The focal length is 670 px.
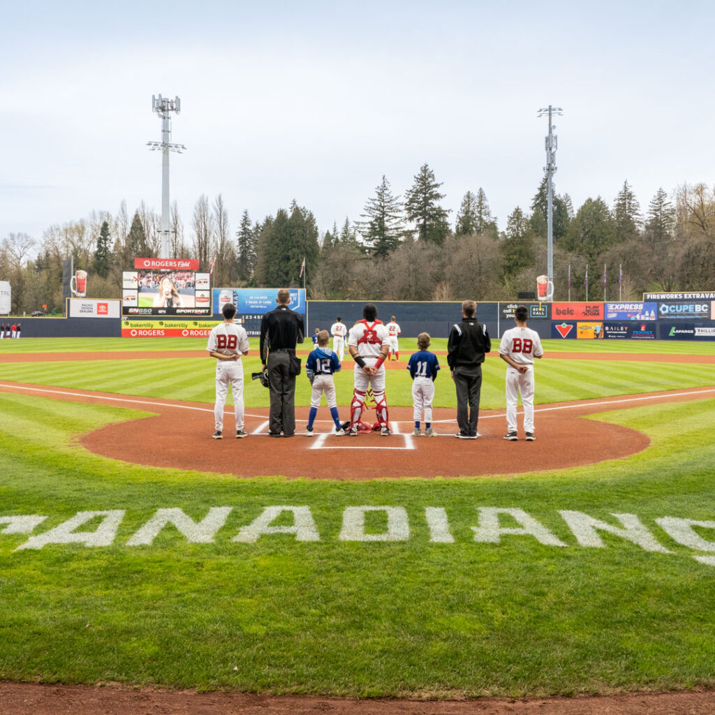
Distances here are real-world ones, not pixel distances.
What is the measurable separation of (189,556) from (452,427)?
6.88 meters

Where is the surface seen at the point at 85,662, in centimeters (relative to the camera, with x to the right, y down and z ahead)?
(-144, 161, 353)

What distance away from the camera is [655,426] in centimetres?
1112

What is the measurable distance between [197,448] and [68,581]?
472 cm

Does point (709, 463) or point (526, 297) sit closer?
point (709, 463)

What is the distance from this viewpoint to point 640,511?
6.20 meters

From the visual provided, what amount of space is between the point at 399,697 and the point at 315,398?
7.22 m

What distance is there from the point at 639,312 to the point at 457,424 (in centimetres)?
4264

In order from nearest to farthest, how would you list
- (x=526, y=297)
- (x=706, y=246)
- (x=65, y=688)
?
(x=65, y=688)
(x=526, y=297)
(x=706, y=246)

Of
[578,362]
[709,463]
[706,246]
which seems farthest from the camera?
[706,246]

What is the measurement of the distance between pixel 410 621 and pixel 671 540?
8.66 feet

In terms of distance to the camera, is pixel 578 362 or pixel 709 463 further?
pixel 578 362

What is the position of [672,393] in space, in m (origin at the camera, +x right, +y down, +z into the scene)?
(7.54, 0.86, 16.03)

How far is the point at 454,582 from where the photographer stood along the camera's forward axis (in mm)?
4500

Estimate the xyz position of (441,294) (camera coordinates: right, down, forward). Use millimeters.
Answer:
(8971, -6738, 71312)

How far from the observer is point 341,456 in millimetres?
8578

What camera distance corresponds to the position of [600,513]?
6125 millimetres

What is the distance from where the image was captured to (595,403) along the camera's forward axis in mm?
14359

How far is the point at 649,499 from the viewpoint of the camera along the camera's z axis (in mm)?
6621

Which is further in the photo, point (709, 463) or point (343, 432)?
point (343, 432)

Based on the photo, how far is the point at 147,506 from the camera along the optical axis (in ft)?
20.7

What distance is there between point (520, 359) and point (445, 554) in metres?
5.16

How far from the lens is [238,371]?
9766mm
